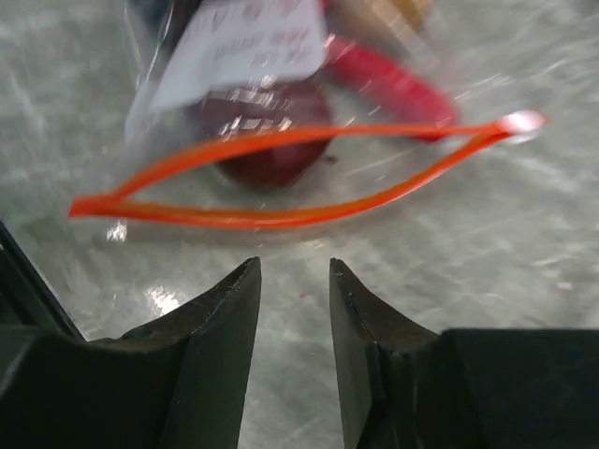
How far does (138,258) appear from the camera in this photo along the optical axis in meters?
0.227

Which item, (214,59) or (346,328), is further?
(214,59)

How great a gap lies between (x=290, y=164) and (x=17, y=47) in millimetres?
211

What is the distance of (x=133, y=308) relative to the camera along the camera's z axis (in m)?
0.221

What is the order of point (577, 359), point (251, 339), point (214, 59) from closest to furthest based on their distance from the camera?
1. point (577, 359)
2. point (251, 339)
3. point (214, 59)

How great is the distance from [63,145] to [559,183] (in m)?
0.341

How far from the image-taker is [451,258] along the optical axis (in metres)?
0.242

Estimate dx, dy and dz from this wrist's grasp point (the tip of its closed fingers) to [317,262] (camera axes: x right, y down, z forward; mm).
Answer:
(12, 7, 86)

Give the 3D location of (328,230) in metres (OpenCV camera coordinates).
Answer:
(0.014, 0.005, 0.240)

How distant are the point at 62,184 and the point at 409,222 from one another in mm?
226

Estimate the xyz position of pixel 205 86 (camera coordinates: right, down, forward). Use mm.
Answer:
(-49, -66, 177)

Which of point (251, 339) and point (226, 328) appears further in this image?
point (251, 339)

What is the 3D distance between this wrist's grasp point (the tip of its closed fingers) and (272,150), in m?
0.081

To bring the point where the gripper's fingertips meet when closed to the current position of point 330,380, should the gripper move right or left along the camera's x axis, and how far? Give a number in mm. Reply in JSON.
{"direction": "right", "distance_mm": 20}

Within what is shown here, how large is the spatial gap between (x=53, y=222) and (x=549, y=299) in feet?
1.062

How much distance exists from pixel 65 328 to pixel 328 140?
0.189 m

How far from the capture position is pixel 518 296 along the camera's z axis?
0.241 m

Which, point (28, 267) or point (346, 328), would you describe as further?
point (28, 267)

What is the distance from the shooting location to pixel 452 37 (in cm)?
27.9

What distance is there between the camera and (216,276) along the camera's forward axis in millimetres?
228

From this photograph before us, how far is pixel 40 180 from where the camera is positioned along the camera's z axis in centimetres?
23.2

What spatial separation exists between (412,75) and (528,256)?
14.5cm

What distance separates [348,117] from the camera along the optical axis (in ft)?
0.846

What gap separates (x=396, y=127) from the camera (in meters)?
0.248

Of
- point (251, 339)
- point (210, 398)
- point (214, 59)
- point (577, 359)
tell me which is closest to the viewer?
point (577, 359)

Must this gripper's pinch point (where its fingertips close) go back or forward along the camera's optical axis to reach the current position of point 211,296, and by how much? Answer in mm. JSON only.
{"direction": "back", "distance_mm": 47}

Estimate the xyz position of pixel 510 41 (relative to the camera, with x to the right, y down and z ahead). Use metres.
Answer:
(0.158, -0.141, 0.283)
